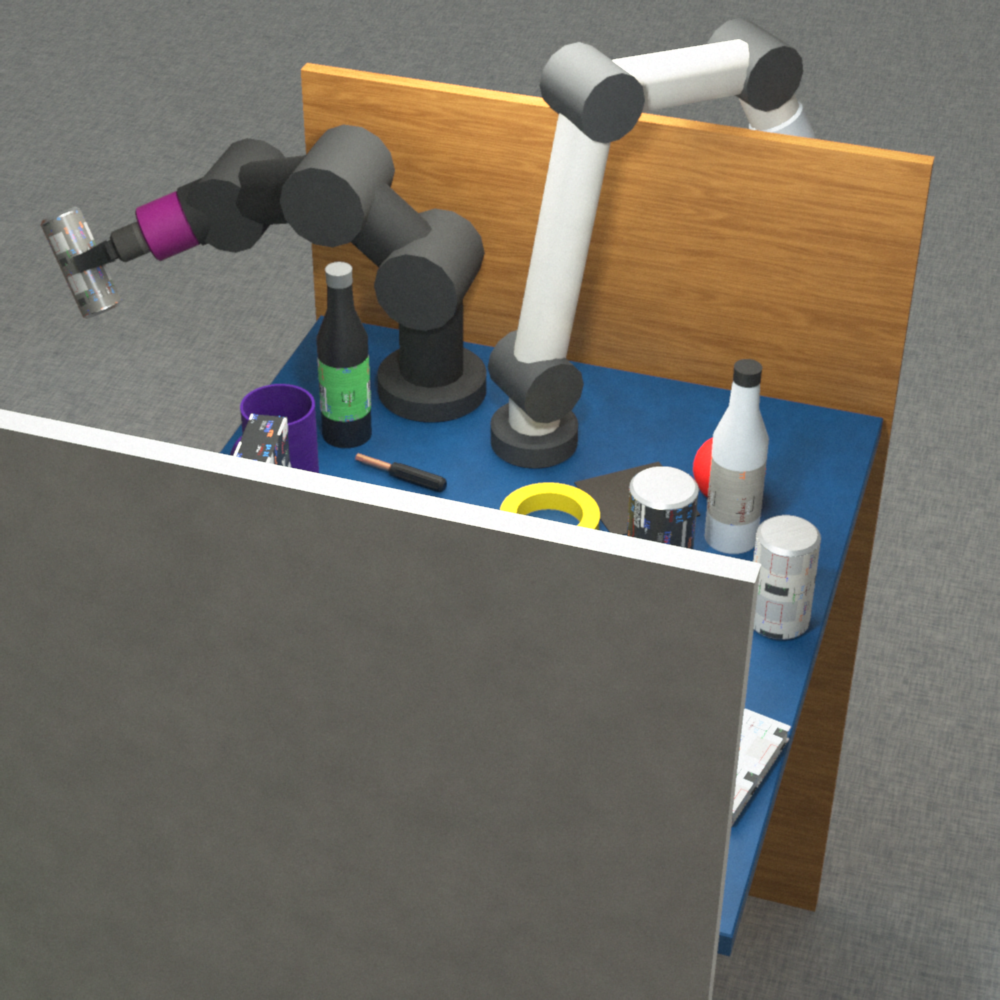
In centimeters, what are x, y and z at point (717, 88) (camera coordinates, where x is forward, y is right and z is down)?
(220.1, 24.4, -46.1)

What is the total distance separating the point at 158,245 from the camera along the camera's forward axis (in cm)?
244.4

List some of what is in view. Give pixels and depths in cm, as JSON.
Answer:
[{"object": "screwdriver", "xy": [408, 473], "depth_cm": 228.4}]

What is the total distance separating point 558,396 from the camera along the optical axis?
89.46 inches

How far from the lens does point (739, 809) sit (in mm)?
1885

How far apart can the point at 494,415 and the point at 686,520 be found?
13.35 inches

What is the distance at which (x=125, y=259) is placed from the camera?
2.431 meters

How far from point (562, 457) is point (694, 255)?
296 mm

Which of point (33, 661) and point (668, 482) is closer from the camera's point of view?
point (33, 661)

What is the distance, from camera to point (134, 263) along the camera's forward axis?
4.463 m

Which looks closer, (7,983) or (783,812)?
(7,983)

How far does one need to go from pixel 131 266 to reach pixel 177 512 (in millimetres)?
3150

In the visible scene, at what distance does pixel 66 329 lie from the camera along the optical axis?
13.921ft

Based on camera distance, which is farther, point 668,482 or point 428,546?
point 668,482

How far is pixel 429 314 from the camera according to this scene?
90.66 inches

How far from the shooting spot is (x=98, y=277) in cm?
245.9

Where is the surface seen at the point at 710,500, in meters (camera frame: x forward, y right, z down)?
(2.175, 0.233, 0.001)

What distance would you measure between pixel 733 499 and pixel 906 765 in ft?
4.020
